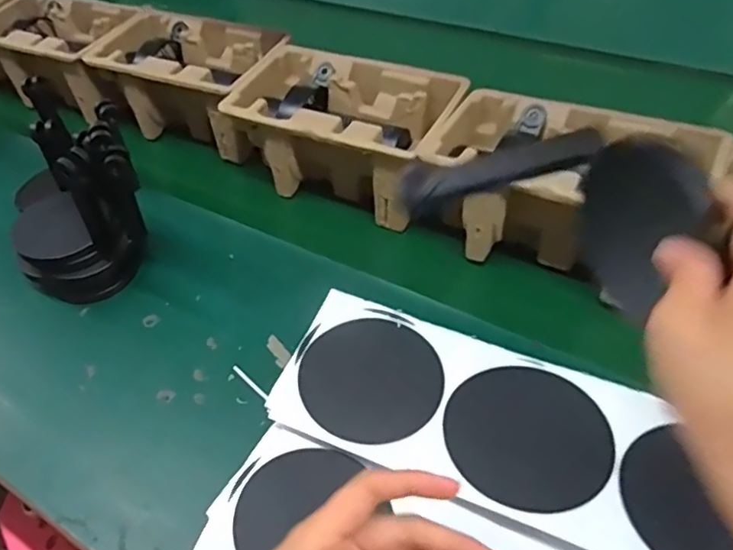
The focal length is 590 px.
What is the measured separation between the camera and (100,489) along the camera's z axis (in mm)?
435

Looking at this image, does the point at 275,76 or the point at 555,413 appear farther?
the point at 275,76

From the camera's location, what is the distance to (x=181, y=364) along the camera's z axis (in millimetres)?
515

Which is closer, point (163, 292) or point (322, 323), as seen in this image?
point (322, 323)

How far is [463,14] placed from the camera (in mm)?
1224

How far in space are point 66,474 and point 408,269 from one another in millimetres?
402

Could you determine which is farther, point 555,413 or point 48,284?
point 48,284

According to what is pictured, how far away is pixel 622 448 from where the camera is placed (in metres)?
0.364

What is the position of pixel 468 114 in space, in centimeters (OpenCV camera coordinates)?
(9.6, -15.6, 62.0)

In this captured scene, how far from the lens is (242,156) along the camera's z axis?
2.369 ft

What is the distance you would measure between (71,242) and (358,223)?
303mm

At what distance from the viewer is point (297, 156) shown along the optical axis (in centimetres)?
63.9

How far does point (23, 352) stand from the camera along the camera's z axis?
53.2cm

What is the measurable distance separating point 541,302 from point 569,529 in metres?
0.315

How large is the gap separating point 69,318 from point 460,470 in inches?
16.53

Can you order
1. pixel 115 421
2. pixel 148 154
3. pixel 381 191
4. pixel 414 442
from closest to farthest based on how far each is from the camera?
pixel 414 442
pixel 115 421
pixel 381 191
pixel 148 154

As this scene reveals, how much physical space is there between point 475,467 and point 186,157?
0.578 m

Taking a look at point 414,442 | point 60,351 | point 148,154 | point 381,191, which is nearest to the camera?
point 414,442

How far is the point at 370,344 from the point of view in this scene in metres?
0.413

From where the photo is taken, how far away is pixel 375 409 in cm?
38.1

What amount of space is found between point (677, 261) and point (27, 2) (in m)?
0.928

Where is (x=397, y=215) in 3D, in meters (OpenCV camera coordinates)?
(0.029, -0.061, 0.639)

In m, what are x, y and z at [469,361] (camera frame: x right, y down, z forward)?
(0.066, 0.059, 0.404)
